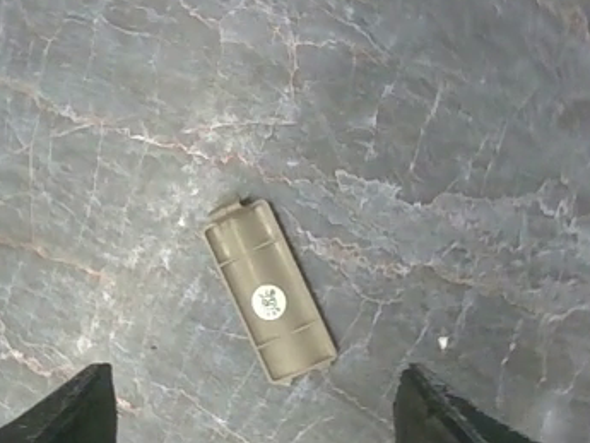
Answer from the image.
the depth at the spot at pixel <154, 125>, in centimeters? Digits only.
24.4

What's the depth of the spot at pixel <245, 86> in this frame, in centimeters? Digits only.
23.8

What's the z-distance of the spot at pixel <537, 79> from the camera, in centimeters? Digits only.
22.2

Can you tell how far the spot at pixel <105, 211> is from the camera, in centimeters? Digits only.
24.7

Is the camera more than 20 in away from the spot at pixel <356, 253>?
no

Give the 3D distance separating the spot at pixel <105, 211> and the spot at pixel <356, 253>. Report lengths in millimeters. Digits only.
85

